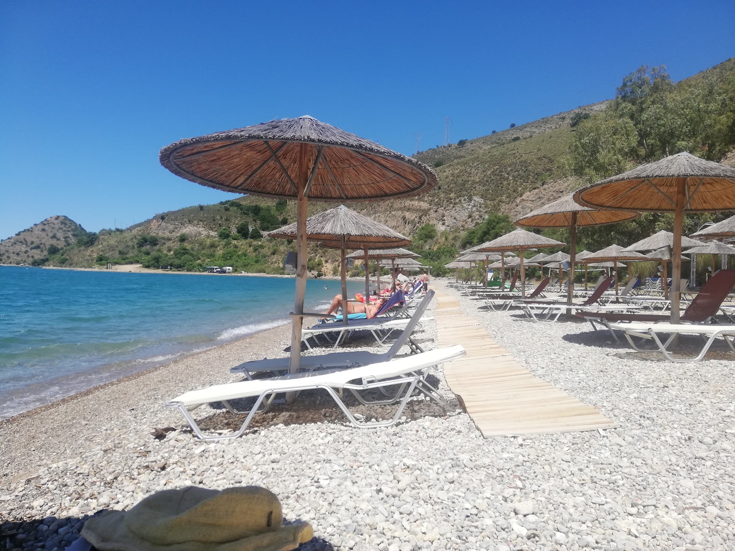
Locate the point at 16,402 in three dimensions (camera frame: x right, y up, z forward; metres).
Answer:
(-5.19, -1.87, 6.36)

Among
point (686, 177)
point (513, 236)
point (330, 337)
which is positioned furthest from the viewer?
point (513, 236)

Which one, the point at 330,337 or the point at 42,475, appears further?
the point at 330,337

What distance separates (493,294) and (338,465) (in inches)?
522

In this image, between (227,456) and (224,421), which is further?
(224,421)

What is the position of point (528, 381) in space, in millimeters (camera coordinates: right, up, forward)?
(1529, -1007, 4070)

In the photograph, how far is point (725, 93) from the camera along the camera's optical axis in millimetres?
22016

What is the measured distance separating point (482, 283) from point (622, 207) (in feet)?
68.7

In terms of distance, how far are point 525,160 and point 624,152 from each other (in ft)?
113

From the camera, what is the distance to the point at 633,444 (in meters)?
2.69

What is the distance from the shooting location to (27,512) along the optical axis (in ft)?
8.14

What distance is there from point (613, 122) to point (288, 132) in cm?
2678

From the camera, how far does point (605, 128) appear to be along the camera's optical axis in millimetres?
24297

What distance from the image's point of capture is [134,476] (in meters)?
2.77

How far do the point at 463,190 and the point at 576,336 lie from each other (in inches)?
2122

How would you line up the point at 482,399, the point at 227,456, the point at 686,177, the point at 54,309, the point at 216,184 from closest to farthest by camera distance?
the point at 227,456
the point at 482,399
the point at 216,184
the point at 686,177
the point at 54,309

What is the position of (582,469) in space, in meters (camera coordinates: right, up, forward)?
(1.19, -1.08, 2.38)

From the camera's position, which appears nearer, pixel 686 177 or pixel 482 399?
pixel 482 399

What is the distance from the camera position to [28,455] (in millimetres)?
4070

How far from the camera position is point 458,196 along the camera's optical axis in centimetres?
5862

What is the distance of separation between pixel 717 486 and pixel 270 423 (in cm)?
291

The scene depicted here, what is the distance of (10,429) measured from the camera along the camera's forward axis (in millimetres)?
4934

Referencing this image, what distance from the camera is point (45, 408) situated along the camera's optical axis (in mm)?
5723
